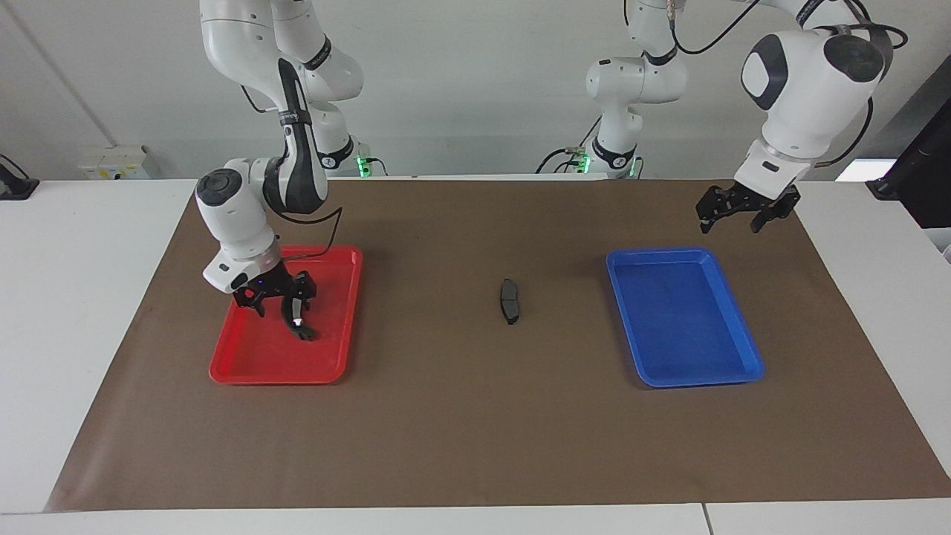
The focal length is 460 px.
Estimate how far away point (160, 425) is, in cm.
85.1
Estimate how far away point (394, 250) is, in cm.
110.1
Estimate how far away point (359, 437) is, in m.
0.848
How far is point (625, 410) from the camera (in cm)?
88.7
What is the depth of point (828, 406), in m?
0.900
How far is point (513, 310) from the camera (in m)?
1.002
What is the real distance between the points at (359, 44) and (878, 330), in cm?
166.6
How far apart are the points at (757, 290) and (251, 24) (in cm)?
114.8
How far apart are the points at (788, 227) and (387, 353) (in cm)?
105.4
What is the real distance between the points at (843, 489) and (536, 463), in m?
0.549
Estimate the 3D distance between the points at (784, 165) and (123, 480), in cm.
117.1
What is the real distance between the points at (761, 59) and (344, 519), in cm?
95.3
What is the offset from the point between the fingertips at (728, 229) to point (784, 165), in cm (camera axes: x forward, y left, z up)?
-19.4, 3.1, 7.2
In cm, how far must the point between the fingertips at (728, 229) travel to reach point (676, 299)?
24.9
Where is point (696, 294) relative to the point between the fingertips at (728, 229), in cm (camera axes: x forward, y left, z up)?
21.7, -4.7, -13.1
